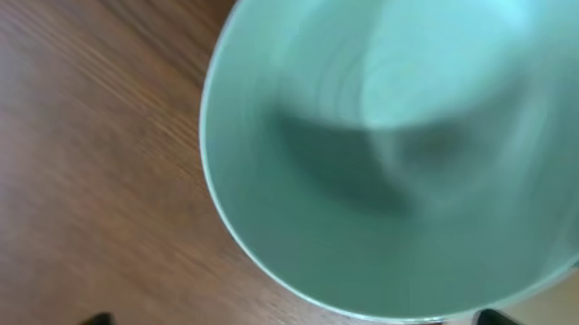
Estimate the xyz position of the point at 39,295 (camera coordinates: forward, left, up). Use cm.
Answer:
(20.5, 12.3, -6.6)

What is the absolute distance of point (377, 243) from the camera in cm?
16.2

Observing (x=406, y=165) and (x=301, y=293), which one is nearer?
(x=301, y=293)

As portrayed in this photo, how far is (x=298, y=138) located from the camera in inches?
6.27

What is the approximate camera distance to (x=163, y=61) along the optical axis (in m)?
0.15

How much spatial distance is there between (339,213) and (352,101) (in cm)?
4.5

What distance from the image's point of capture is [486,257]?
143 millimetres

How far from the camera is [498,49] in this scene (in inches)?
5.59

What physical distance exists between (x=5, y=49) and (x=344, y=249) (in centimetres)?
14.4

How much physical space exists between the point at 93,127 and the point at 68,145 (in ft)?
0.05

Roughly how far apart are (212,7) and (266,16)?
0.074ft

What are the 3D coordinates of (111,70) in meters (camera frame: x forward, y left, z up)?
(0.156, 0.065, 0.033)

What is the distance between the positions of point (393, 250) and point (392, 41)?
77 mm

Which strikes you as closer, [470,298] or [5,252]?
[470,298]

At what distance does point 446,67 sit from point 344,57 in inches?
1.41

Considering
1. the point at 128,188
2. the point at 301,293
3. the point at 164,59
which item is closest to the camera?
the point at 301,293

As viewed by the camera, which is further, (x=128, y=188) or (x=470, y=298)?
(x=128, y=188)

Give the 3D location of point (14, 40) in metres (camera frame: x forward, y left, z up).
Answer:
(0.153, 0.098, 0.043)

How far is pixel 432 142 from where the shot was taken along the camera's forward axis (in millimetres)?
158

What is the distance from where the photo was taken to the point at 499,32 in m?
0.14

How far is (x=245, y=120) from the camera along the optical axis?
142mm

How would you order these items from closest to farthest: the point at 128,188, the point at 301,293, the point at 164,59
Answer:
the point at 301,293 < the point at 164,59 < the point at 128,188

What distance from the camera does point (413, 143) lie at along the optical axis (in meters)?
0.16
